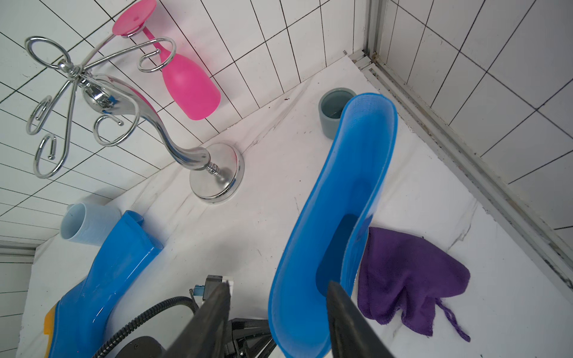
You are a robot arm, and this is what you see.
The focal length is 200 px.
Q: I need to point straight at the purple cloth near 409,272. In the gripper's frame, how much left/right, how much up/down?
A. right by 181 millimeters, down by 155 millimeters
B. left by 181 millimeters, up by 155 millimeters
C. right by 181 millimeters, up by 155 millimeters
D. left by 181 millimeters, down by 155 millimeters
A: A
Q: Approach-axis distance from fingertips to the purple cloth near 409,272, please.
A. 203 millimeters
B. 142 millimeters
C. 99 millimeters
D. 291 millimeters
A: B
